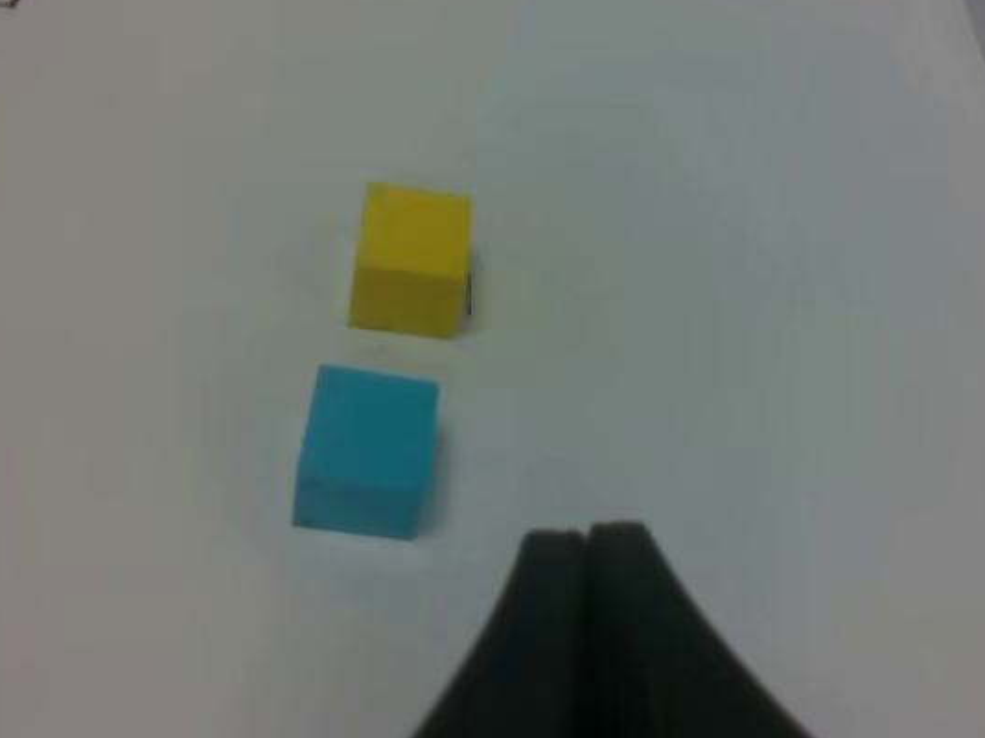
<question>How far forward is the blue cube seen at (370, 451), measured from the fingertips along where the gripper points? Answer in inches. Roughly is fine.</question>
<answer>8 in</answer>
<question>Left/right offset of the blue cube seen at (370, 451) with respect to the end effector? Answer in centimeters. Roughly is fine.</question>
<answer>5 cm to the left</answer>
